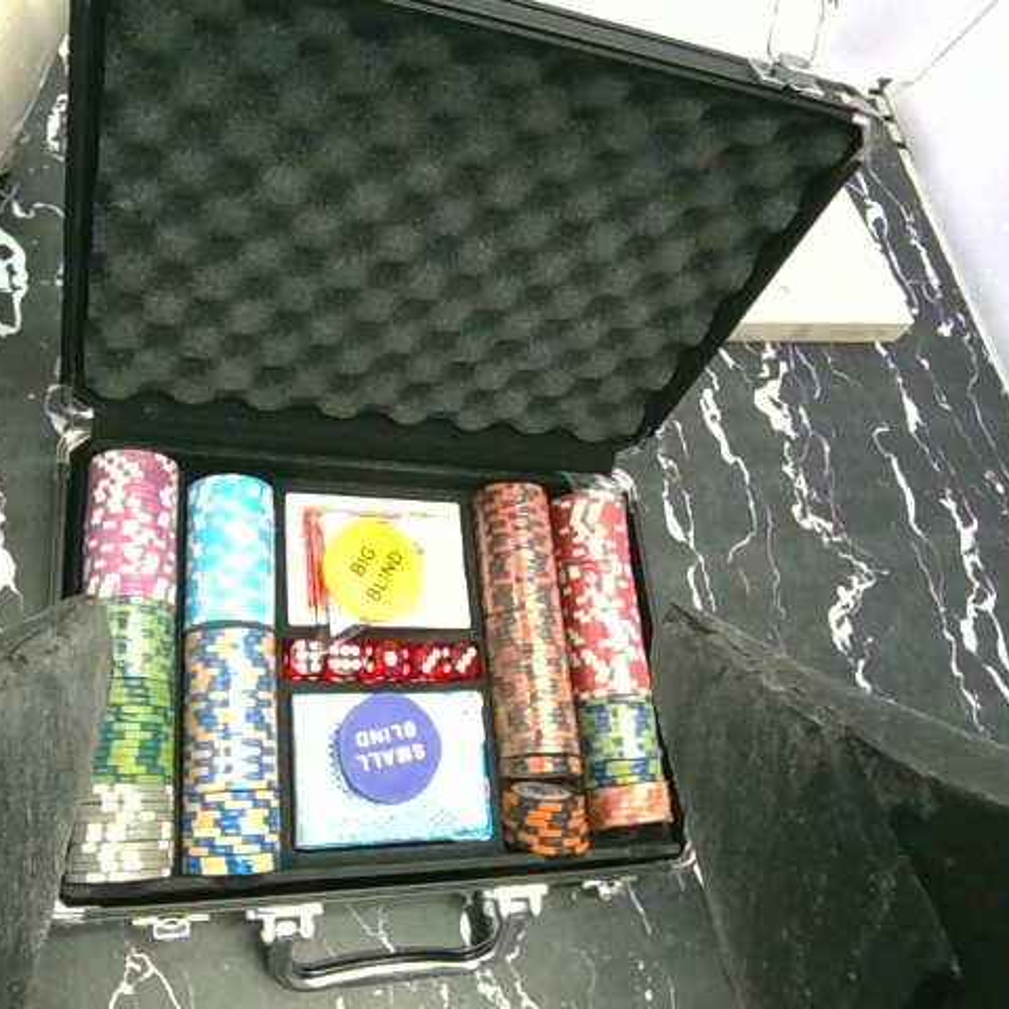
(1) What's the minimum gripper opening that fits around the yellow button seen at <368, 556> (inches)?
Solution: 1.9 in
(2) The case seen at <438, 215> — depth (inches)?
Solution: 14.2 in
